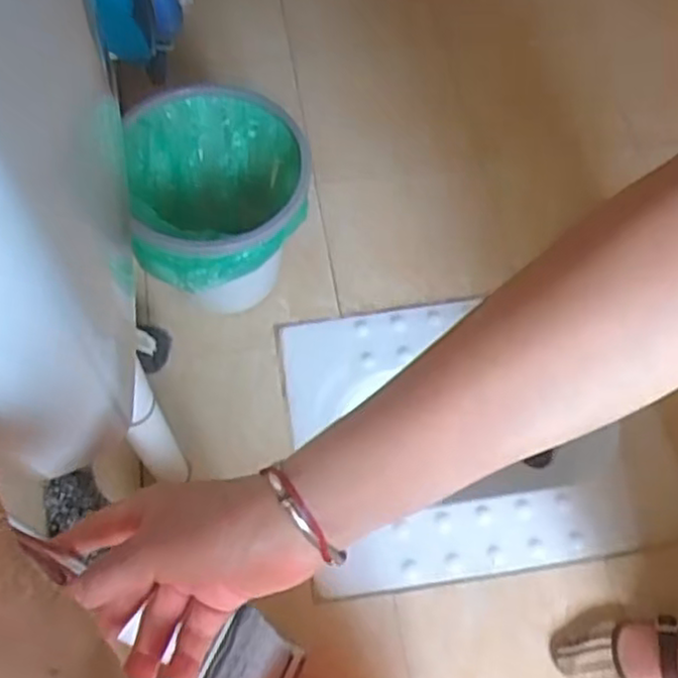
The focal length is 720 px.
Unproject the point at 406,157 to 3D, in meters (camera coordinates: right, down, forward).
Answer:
(0.126, -0.341, 1.352)

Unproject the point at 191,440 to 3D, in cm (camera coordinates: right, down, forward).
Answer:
(-20.9, 14.3, 101.5)

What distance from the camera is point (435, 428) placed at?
30.0 centimetres

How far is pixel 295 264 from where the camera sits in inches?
44.90

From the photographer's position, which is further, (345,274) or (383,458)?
(345,274)

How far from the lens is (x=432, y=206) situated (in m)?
1.326

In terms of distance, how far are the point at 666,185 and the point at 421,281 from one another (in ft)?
2.974

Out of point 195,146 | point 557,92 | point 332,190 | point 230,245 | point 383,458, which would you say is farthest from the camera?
point 557,92

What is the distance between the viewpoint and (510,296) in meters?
0.297

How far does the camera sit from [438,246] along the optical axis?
1.271 meters

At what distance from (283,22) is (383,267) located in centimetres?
57.7

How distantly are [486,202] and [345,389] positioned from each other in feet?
1.672

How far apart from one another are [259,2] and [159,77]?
0.275 m

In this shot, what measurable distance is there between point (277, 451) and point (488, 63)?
1295 mm

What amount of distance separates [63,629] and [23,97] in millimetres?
608

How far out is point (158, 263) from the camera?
2.906 ft

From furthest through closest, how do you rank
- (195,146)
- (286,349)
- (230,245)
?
(286,349)
(195,146)
(230,245)

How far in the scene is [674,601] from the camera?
3.255ft

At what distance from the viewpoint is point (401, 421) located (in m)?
0.303

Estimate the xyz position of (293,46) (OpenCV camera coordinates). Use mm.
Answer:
(-91, -581, 1431)

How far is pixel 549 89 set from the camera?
1.901 meters

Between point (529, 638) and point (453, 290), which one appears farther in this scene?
point (453, 290)

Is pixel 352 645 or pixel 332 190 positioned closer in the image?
pixel 352 645
